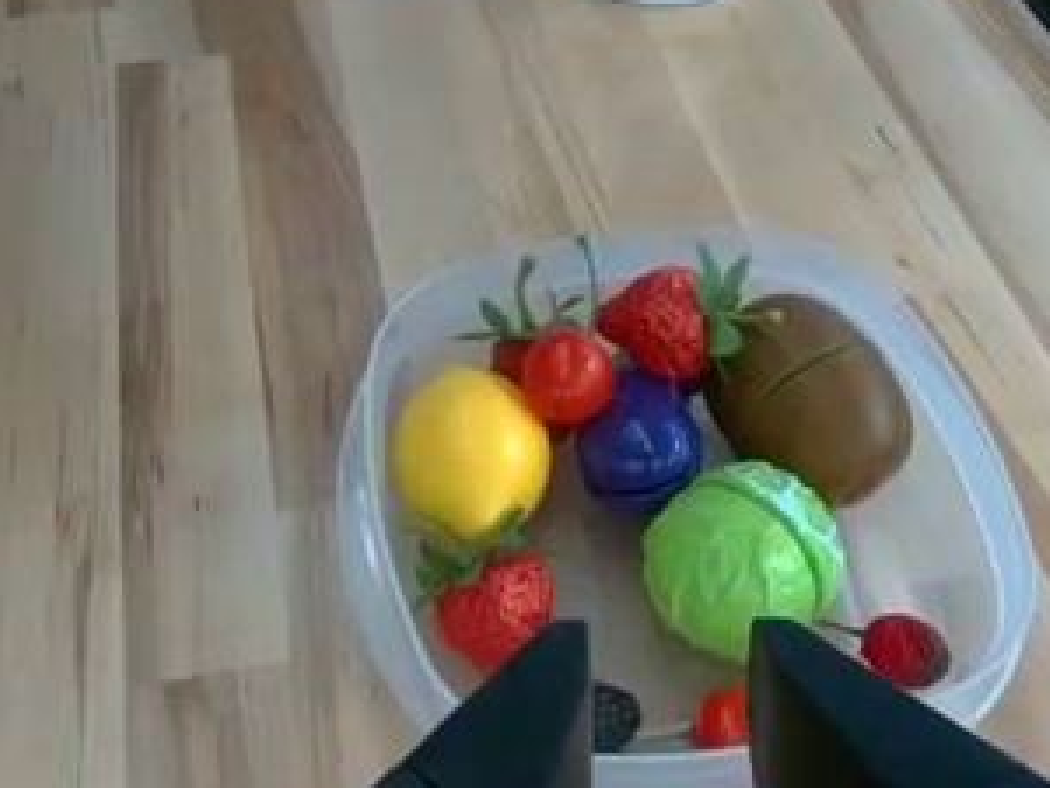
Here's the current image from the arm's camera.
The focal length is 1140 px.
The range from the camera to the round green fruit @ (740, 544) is 29.0 cm.
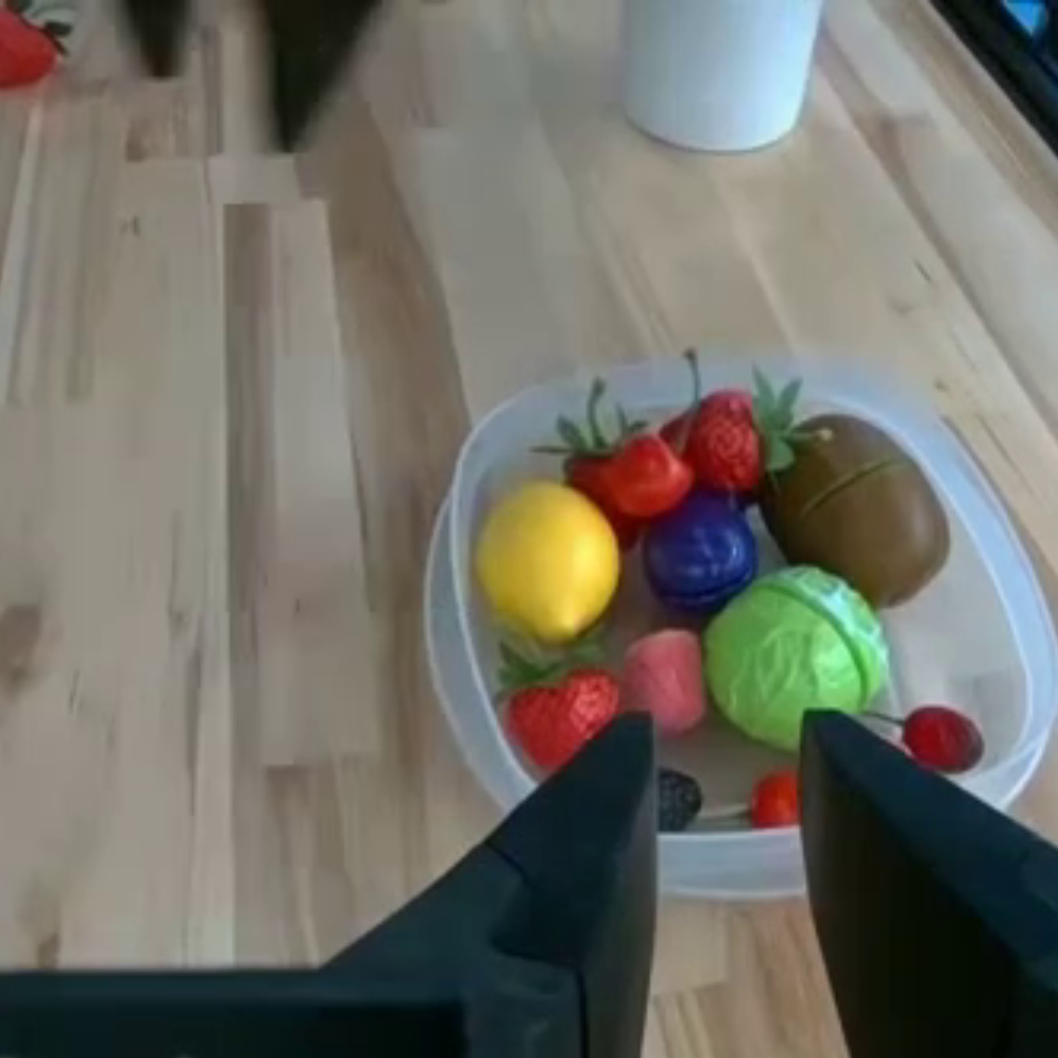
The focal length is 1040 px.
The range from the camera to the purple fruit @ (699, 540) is 31.4 cm.
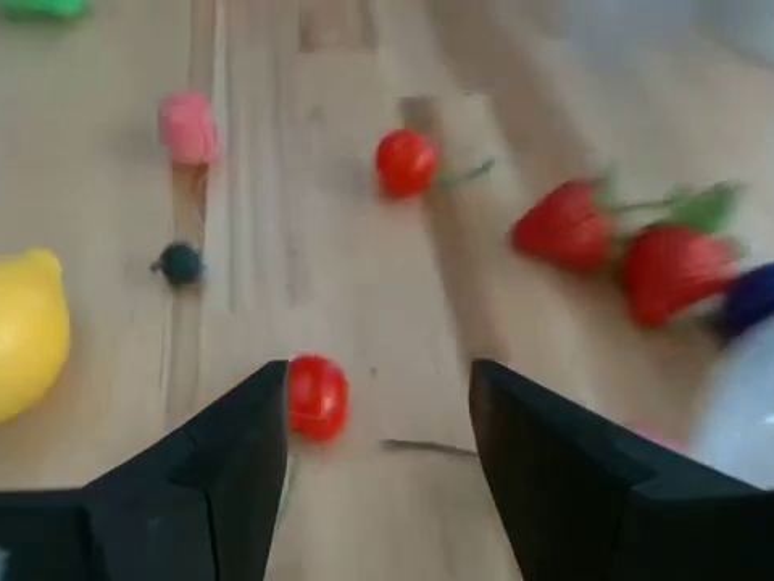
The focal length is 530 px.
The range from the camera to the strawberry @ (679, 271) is 17.5 cm.
